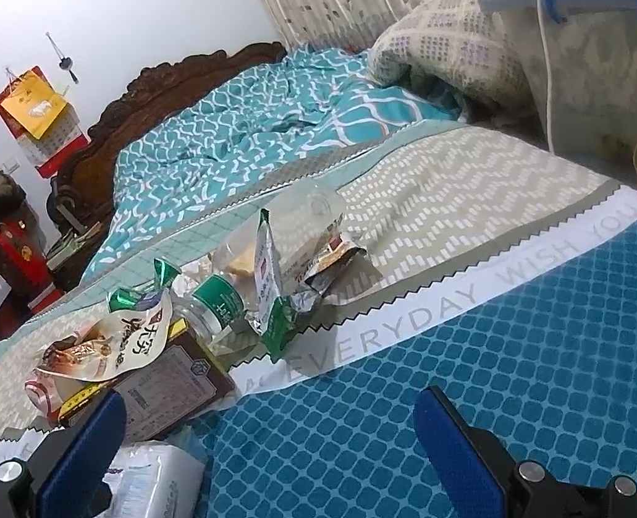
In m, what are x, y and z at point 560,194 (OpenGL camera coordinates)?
(0.217, 0.061, -0.287)

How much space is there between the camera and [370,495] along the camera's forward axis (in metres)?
0.155

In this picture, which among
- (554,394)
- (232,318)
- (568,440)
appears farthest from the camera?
(232,318)

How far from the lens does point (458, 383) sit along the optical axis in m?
0.189

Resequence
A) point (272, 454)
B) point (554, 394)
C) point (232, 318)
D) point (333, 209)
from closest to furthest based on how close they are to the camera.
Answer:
point (554, 394), point (272, 454), point (232, 318), point (333, 209)

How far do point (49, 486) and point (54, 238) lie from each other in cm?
253.6

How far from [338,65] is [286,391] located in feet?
6.131

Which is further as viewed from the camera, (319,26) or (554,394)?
(319,26)

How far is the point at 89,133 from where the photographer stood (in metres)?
1.938

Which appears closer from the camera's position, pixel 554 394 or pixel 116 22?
pixel 554 394

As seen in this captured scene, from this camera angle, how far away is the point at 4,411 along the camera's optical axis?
0.376m

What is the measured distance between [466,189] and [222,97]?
195.5 cm

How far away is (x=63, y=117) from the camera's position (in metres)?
1.842

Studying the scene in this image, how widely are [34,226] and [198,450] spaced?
2420mm

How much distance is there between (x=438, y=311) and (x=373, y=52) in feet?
2.327

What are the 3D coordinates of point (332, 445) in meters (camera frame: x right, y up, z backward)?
(0.010, -0.099, -0.187)

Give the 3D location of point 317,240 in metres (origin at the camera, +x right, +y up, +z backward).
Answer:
(0.000, 0.017, -0.340)

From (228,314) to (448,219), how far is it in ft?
0.682

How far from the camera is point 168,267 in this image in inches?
16.04

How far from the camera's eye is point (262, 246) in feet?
0.884

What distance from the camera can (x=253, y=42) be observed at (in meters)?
2.212

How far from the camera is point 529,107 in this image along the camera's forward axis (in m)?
0.569

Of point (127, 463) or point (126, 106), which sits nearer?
point (127, 463)
